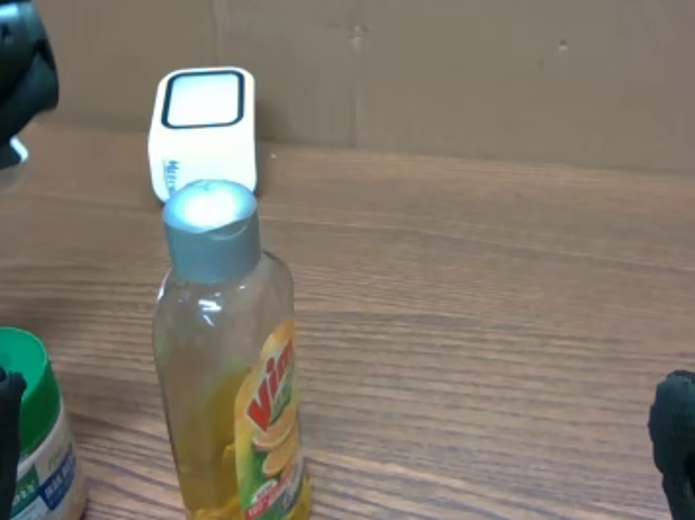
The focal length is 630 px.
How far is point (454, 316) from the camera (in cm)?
40.8
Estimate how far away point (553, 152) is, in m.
0.606
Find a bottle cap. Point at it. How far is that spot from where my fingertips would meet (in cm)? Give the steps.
Where the fingertips would meet: at (349, 400), depth ≈ 9.5 cm
Bottle cap: at (211, 207), depth ≈ 20.6 cm
Ahead = object depth - fingertip depth = 20.6 - 9.5 = 11.1 cm
Right of the fingertips ≈ -4.5 cm
Down from the fingertips ≈ -2.2 cm
Total distance = sqrt(ahead^2 + right^2 + down^2) = sqrt(11.1^2 + (-4.5)^2 + (-2.2)^2) = 12.2 cm
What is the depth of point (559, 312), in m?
0.408
